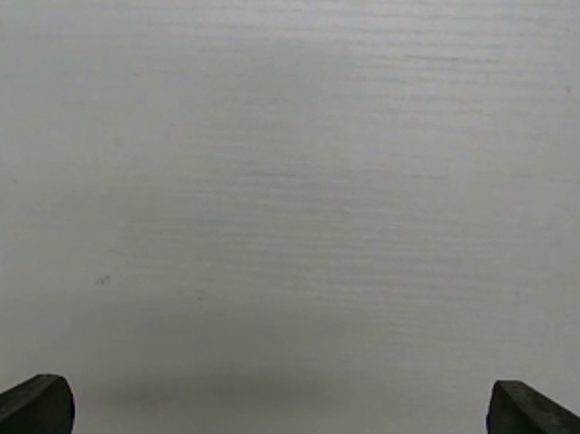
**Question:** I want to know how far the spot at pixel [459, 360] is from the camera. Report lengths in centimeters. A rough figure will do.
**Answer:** 30 cm.

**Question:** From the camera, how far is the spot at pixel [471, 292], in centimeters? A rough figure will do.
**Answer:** 30 cm.

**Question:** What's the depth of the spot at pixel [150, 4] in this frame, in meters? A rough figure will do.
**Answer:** 0.27 m.

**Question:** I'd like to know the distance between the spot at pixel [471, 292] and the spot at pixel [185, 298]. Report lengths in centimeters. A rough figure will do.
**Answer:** 11 cm.

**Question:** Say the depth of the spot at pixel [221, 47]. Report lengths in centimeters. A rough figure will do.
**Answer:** 28 cm.

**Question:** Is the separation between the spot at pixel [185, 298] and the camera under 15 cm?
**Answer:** No.

